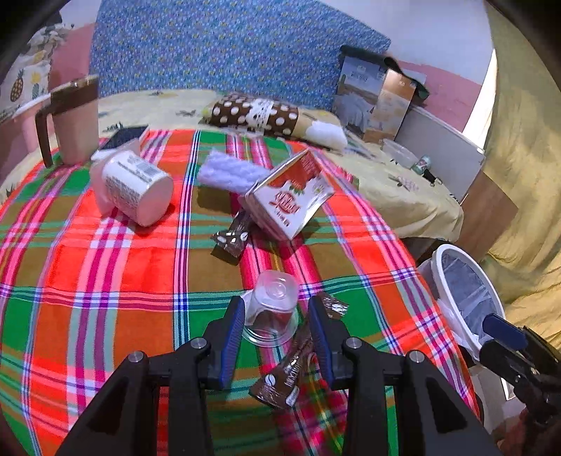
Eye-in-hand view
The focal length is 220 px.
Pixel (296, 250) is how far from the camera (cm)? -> ~19.9 cm
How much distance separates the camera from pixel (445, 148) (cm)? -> ~85.0 cm
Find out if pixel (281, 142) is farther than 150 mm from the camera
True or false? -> True
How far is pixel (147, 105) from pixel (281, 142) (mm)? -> ~812 mm
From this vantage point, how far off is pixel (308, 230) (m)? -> ~0.221 m
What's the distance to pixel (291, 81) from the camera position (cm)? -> ~107.0 cm
